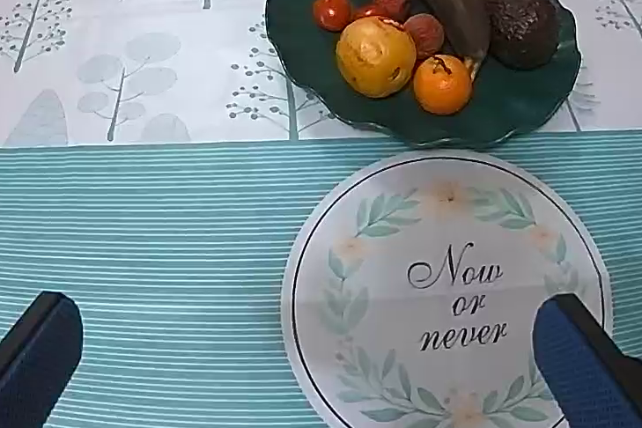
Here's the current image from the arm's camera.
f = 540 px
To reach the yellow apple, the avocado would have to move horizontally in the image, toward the left.
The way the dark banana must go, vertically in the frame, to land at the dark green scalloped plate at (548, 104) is down.
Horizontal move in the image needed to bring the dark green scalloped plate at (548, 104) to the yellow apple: left.
